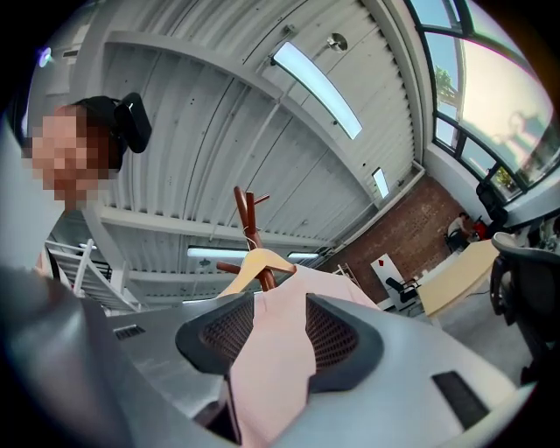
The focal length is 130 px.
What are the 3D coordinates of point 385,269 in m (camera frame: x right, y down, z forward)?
(2.751, 1.080, 2.824)

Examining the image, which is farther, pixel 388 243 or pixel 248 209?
pixel 388 243

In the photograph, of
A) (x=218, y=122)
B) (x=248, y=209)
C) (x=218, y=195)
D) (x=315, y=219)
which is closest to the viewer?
(x=248, y=209)

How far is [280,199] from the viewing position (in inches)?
86.42

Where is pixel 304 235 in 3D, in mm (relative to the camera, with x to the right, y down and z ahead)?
(666, 218, 3463)

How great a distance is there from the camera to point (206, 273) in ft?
10.531

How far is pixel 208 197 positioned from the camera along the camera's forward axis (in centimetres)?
166.6

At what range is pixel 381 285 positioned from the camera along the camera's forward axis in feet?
10.546

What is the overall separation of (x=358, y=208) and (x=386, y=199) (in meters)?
1.055

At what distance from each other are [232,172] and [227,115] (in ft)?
2.212

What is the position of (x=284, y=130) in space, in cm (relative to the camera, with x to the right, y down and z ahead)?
(5.8, -113.3, 134.1)

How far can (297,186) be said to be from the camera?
2096 millimetres

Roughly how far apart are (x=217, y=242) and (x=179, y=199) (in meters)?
1.165

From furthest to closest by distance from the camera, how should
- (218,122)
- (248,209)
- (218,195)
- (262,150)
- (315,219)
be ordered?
(315,219), (218,195), (262,150), (218,122), (248,209)

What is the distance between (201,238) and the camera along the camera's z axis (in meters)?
2.173

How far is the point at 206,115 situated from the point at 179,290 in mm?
4670

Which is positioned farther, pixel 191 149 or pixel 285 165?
pixel 285 165

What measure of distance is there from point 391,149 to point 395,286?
2.964m

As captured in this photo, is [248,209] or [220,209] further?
[220,209]

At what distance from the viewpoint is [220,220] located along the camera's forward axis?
2.045 m

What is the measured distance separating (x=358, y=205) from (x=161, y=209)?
4157mm

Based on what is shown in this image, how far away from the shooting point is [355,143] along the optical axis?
173.9cm

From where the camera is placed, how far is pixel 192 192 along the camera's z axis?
59.76 inches
